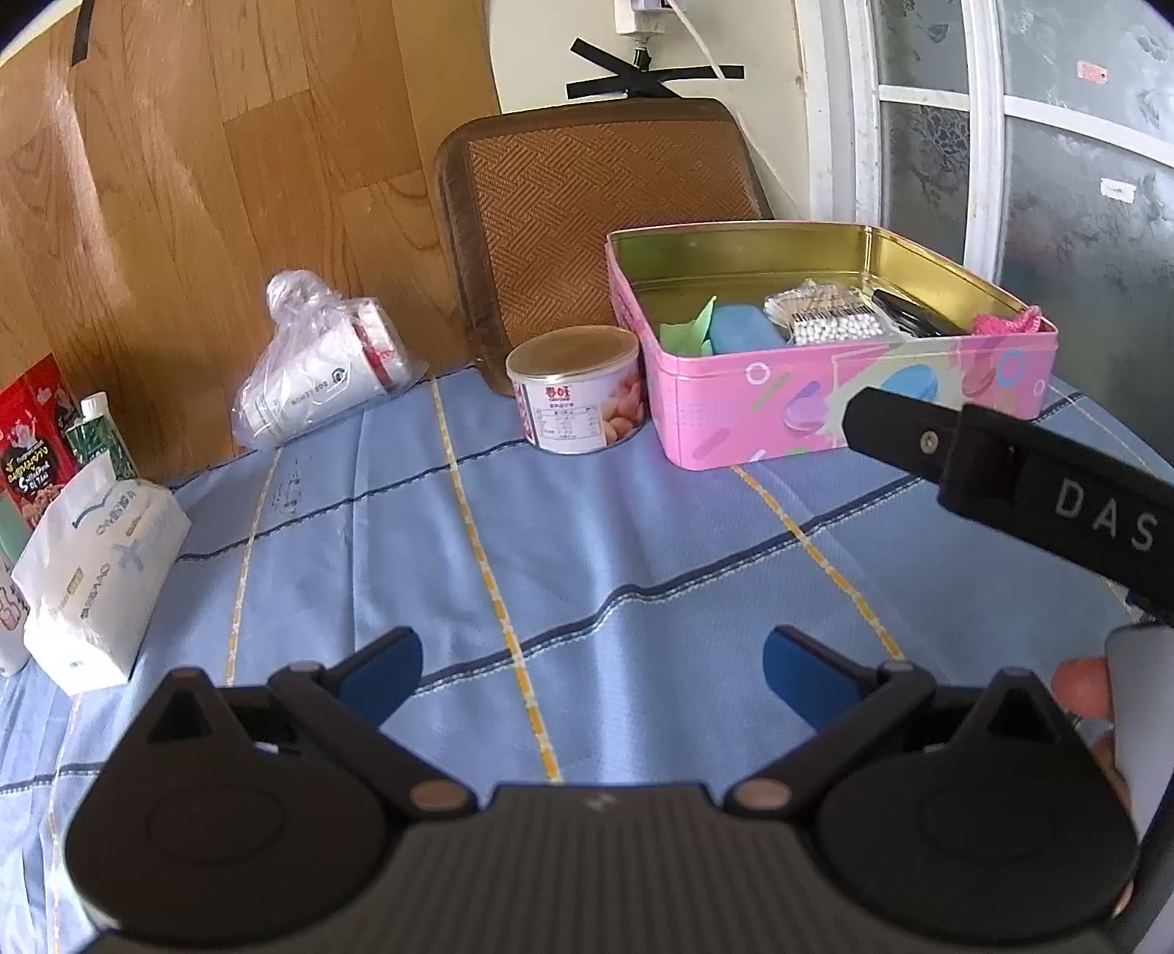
Prompt: If each half of the frame held a separate inventory, which half's inventory, left or right, would be missing the tied plastic bag at (336, 352)?
A) left
B) right
Response: B)

Prompt: From the camera's own point of view, is the tied plastic bag at (336, 352) toward its right or left?
A) left
B) right
Response: A)

